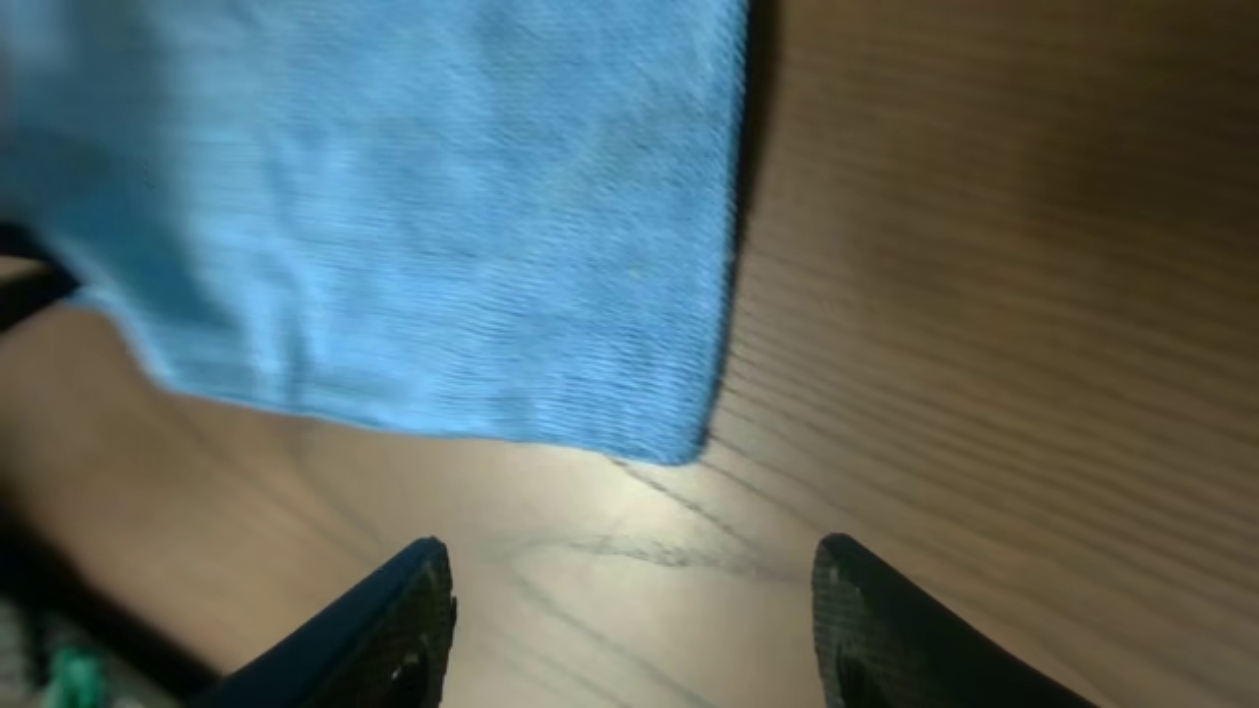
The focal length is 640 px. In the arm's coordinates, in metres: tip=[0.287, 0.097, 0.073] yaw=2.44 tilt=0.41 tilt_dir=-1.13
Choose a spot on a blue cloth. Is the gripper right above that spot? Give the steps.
Blue cloth: pixel (378, 197)
Spot straight below the gripper: (743, 404)
Offset right in the picture ≈ -0.115 m
Offset up in the picture ≈ 0.053 m
Picture right, in the arm's axes = (cos(yaw), sin(yaw)) = (cos(2.44), sin(2.44)) = (-0.764, 0.645)
Picture up, in the arm's axes = (-sin(yaw), cos(yaw)) = (-0.645, -0.764)
Move = offset right × picture right + offset up × picture up = -0.115 × (-0.764, 0.645) + 0.053 × (-0.645, -0.764) = (0.054, -0.115) m
Target = tip + move = (0.287, 0.097) + (0.054, -0.115) = (0.341, -0.018) m
Distance to move = √(0.054² + (-0.115)²) = 0.127 m
Lined up (within 0.02 m)? 0.127 ≥ 0.02, so no
